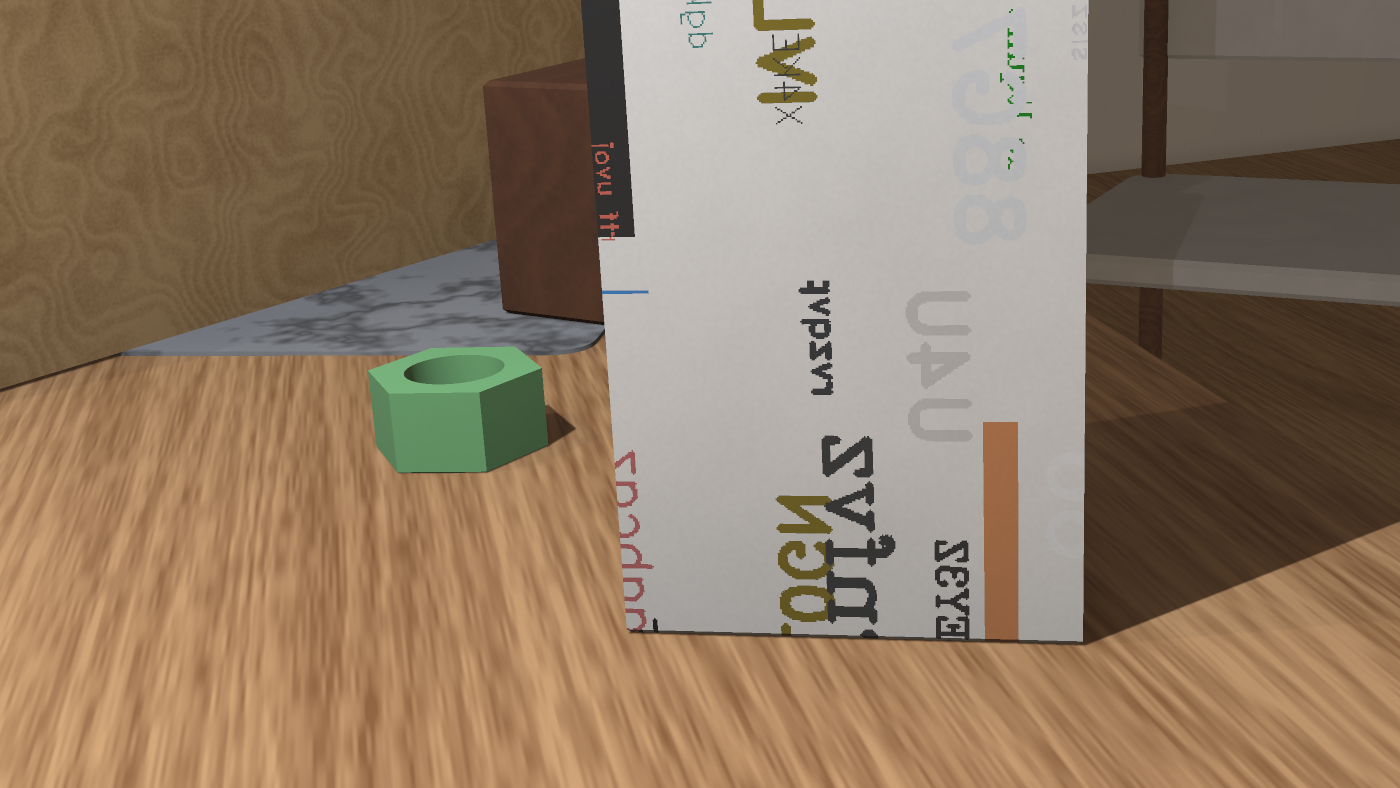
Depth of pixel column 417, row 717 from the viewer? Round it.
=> It's 27 centimeters away.
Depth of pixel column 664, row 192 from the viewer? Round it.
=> It's 27 centimeters away.
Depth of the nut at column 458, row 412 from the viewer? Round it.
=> It's 37 centimeters away.
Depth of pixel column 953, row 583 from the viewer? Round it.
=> It's 28 centimeters away.
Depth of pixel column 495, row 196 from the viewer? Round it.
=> It's 48 centimeters away.
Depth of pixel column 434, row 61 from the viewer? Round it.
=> It's 54 centimeters away.
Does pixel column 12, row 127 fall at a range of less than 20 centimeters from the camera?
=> No.
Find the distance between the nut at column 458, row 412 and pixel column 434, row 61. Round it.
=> I'd say 20 centimeters.
